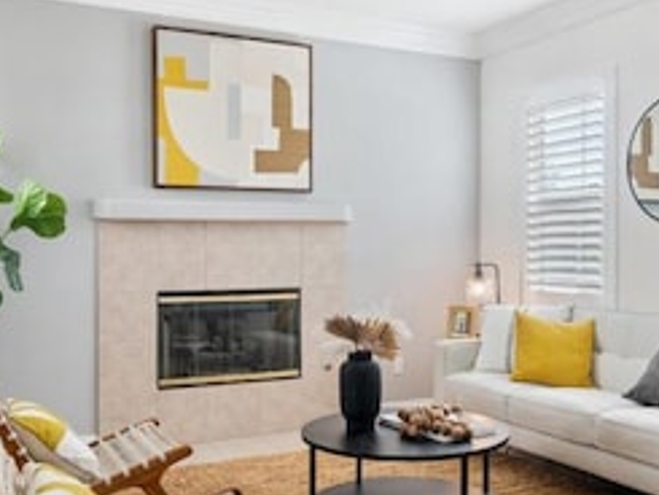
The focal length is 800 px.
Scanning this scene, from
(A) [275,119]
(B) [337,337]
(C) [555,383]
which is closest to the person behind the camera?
(B) [337,337]

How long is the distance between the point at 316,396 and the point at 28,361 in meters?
1.86

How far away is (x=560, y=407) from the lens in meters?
3.93

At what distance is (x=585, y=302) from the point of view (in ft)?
16.7

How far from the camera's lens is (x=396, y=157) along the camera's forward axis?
5.89m

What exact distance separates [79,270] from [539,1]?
3408 mm

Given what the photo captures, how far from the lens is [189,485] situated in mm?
4187

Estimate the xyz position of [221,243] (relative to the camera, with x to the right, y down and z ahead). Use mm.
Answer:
(-683, -24, 5252)

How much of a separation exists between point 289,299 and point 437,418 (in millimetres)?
2247

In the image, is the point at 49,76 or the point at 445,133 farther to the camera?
the point at 445,133

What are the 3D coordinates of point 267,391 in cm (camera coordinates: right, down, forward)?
(-40, 96, 537)

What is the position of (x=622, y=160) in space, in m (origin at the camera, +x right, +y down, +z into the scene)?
(1.80, -0.53, 4.79)

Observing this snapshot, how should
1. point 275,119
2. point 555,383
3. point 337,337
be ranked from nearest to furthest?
point 337,337, point 555,383, point 275,119

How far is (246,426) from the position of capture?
5.30 metres

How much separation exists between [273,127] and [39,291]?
180 centimetres

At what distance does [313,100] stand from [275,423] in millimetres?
2217

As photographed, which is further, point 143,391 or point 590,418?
point 143,391

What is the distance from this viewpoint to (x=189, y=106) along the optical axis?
516cm

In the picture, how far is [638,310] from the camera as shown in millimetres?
4669

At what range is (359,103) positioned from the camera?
5743mm

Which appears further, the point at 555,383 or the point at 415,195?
the point at 415,195

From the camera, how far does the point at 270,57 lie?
5386 millimetres

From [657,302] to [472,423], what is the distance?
5.73 feet
